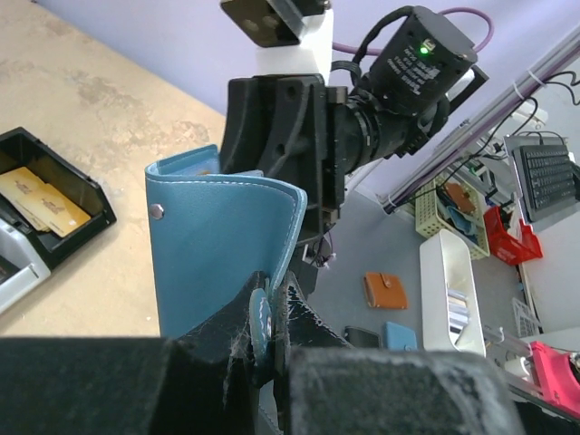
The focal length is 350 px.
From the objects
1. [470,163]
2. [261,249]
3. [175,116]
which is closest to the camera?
[261,249]

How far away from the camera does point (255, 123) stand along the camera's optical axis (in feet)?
0.753

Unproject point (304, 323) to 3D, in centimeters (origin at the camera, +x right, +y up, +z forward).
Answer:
(0.2, -2.6, 8.8)

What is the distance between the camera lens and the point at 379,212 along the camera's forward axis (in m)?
0.966

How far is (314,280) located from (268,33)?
55.9 cm

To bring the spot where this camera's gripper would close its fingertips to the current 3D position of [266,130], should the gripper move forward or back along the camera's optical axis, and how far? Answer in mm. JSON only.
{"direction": "forward", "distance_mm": 88}

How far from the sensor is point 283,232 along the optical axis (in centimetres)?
13.5

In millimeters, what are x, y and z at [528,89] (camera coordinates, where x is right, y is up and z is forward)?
(464, 260, 690)

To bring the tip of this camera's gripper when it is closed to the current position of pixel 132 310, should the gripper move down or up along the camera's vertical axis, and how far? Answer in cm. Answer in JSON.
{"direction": "down", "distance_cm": 10.9}

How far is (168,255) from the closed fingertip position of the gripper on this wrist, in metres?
0.052

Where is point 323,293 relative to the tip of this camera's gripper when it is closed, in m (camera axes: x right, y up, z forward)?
(0.068, -0.122, 0.566)

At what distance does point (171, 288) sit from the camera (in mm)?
163

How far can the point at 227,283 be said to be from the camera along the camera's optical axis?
15.2 centimetres

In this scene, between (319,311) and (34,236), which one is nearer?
(34,236)

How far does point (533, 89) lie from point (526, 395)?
0.697 metres

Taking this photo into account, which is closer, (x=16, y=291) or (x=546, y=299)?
(x=16, y=291)

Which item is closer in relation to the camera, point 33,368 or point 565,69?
point 33,368

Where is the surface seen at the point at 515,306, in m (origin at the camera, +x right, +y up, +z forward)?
(1.618, -0.632, 2.557)

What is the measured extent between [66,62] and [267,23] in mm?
706

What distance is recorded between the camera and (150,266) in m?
0.572

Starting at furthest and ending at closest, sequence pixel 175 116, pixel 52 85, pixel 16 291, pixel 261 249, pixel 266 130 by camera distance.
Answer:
pixel 175 116, pixel 52 85, pixel 16 291, pixel 266 130, pixel 261 249

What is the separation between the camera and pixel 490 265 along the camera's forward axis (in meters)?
2.707

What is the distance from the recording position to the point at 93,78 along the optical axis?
0.728 m

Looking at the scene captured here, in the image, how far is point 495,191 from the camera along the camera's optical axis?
136.8 cm

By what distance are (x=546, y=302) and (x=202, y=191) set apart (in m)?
3.172

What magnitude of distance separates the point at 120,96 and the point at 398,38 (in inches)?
26.73

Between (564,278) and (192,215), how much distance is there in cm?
316.4
